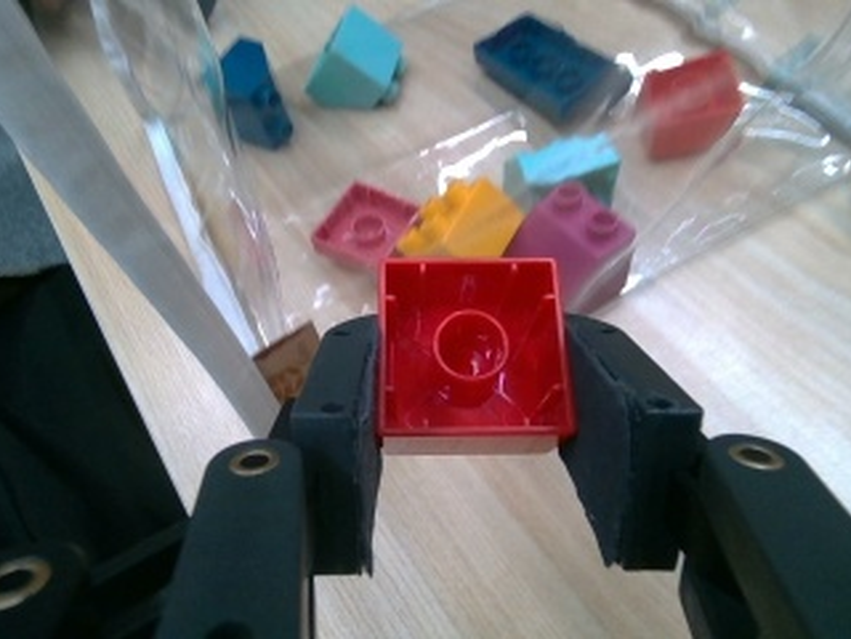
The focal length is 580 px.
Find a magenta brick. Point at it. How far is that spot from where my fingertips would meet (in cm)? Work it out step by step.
Where the fingertips would meet: at (464, 353), depth ≈ 11.2 cm
Magenta brick: at (575, 232), depth ≈ 17.9 cm
Ahead = object depth − fingertip depth = 17.9 − 11.2 = 6.7 cm
Right of the fingertips ≈ 4.0 cm
Down from the fingertips ≈ -3.3 cm
Distance = √(ahead² + right² + down²) = √(6.7² + 4.0² + (-3.3)²) = 8.5 cm
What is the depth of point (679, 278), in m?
0.201
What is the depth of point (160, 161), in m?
0.271
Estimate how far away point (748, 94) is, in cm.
23.8
